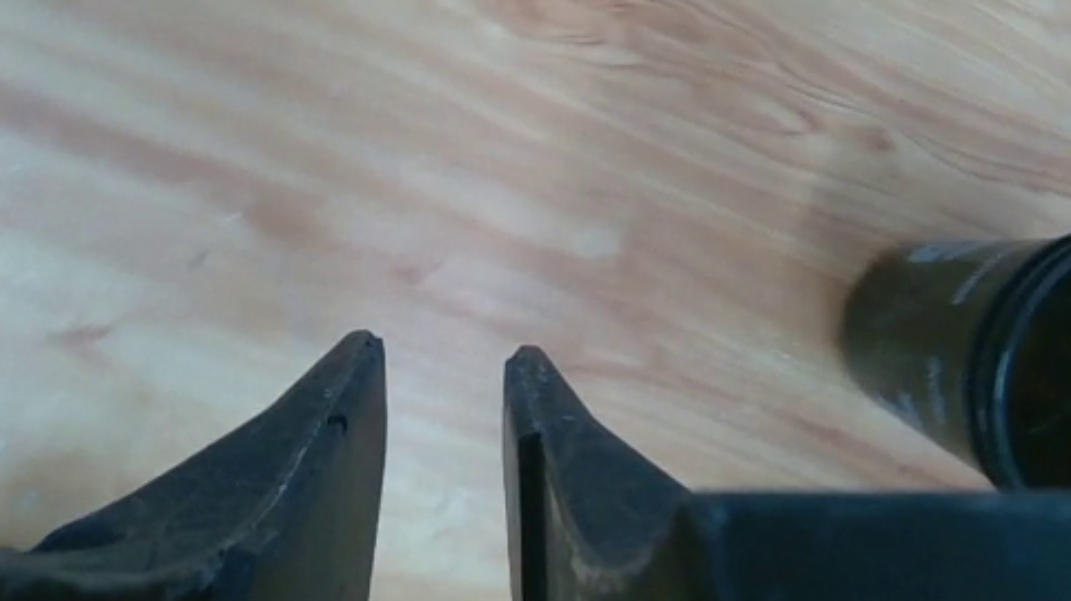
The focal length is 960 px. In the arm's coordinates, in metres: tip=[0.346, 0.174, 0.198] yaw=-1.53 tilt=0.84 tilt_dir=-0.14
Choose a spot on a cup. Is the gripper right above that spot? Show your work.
Cup: pixel (1063, 355)
Going straight down, the gripper lands at: (370, 263)
Error right in the image: about 0.227 m
Error up in the image: about -0.032 m
Image right, in the arm's axes = (cos(yaw), sin(yaw)) = (cos(-1.53), sin(-1.53)) = (0.041, -0.999)
Image up, in the arm's axes = (-sin(yaw), cos(yaw)) = (0.999, 0.041)
Move = error right * image right + error up * image up = 0.227 * (0.041, -0.999) + (-0.032) * (0.999, 0.041) = (-0.023, -0.228) m
New position = tip + move = (0.346, 0.174) + (-0.023, -0.228) = (0.323, -0.054) m
Distance to move = sqrt((-0.023)^2 + (-0.228)^2) = 0.229 m
Lined up (within 0.02 m)? 0.229 >= 0.02, so no
